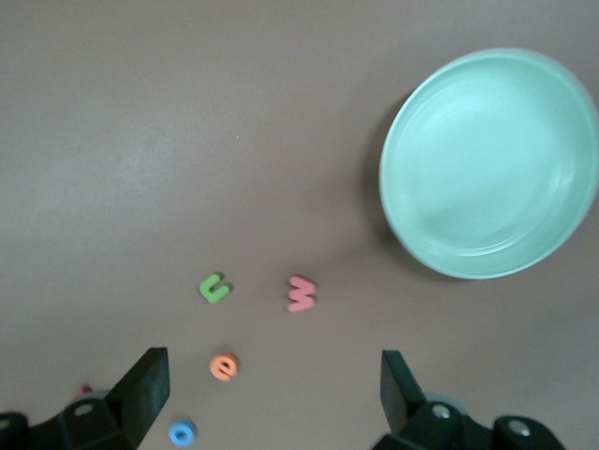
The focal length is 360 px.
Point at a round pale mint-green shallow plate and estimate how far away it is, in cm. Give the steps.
Location: (489, 159)
Opposite edges: (489, 50), (489, 277)
Apparent span = 277 − 50 = 227 px
Real span ≈ 20.0 cm
Distance from the camera = focal length × real span ÷ apparent span = 360 × 20.0 ÷ 227 = 31.7 cm
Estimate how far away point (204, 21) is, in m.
0.311
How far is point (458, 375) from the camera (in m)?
0.382
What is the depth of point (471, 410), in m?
0.391
